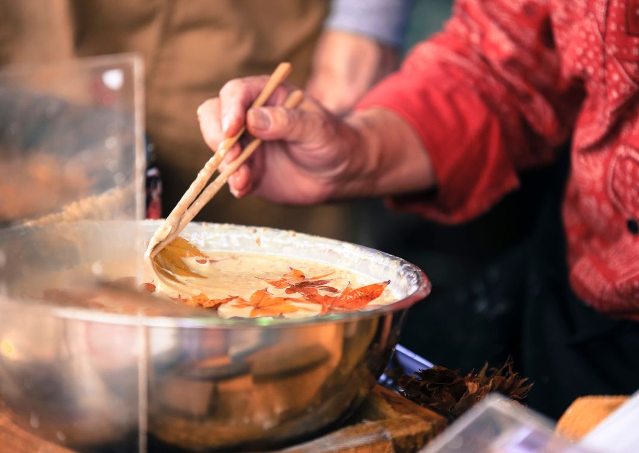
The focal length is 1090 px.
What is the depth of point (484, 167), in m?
1.368
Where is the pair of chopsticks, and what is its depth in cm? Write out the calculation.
Position in the image: (211, 166)
Edge pixels: (148, 256), (290, 64)
Span in pixels = √((290 − 148)² + (256 − 64)²) = 239 px
True span ≈ 21.7 cm
Distance = focal length × true span ÷ span in pixels = 1090 × 21.7 ÷ 239 = 99.0 cm
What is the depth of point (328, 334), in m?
0.775
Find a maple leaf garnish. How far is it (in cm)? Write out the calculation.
Position in the image: (349, 298)
Edge pixels: (305, 300), (390, 282)
Span in pixels = √((390 − 305)² + (300 − 282)²) = 87 px
True span ≈ 7.0 cm
Distance = focal length × true span ÷ span in pixels = 1090 × 7.0 ÷ 87 = 87.7 cm
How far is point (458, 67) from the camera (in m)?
1.360
